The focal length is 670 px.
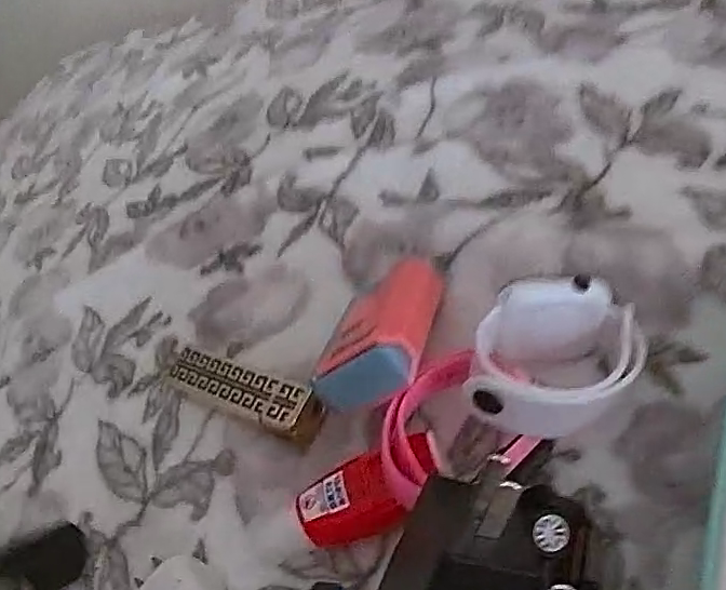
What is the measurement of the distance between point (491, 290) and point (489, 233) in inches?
0.92

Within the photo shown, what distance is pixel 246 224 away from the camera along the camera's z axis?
1.149ft

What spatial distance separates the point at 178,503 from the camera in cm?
26.4

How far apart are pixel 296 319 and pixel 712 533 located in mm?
200

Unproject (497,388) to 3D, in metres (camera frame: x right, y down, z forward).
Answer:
(0.039, 0.027, 0.191)

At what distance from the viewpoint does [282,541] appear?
233mm

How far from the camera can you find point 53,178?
54.1 cm

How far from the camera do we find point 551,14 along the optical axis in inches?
15.09

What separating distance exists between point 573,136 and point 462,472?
172 mm

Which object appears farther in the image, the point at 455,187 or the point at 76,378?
the point at 76,378

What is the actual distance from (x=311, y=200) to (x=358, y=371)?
14.7 centimetres

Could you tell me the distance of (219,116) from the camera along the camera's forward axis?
460 mm

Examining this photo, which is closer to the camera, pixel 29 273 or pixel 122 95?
pixel 29 273

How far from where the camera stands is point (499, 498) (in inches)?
5.95

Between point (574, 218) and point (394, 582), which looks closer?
point (394, 582)

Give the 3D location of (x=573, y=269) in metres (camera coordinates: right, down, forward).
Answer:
(0.079, -0.010, 0.243)

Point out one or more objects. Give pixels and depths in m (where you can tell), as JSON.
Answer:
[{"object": "gold bar", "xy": [242, 392], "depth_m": 0.265}, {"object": "bottle", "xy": [346, 506], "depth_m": 0.210}, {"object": "wristband", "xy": [561, 352], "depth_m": 0.224}, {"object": "hoop", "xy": [416, 426]}]

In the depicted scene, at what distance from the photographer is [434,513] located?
0.523 ft
